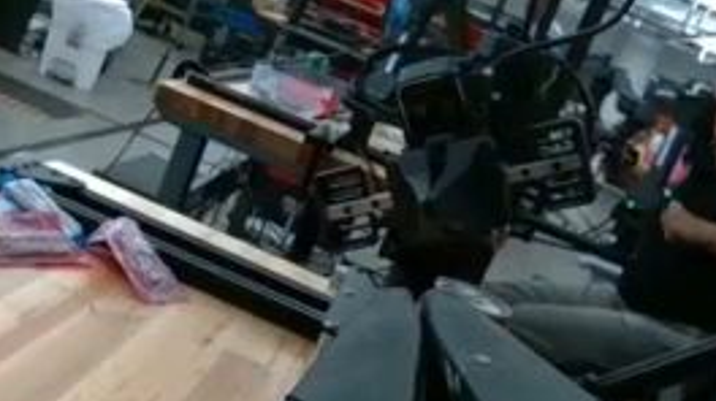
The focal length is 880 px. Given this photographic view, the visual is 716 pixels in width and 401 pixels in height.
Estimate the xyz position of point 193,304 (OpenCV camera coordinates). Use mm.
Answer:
(-134, 85, 719)

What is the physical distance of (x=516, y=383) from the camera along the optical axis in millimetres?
79

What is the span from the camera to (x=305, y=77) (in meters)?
2.347

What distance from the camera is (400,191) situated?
57.7cm

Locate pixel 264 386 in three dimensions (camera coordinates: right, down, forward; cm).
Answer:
(-6.7, 13.2, 62.8)

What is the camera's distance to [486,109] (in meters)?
0.607

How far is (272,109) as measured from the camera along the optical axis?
6.436 ft

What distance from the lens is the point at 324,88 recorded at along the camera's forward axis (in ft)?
7.596

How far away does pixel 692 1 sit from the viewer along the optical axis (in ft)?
15.642

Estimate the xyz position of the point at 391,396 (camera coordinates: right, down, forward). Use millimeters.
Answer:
(3, 17, 76)

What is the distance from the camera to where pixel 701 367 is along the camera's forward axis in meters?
0.716

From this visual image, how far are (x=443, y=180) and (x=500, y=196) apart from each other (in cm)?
4.7

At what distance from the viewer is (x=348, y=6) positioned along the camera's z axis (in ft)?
11.143
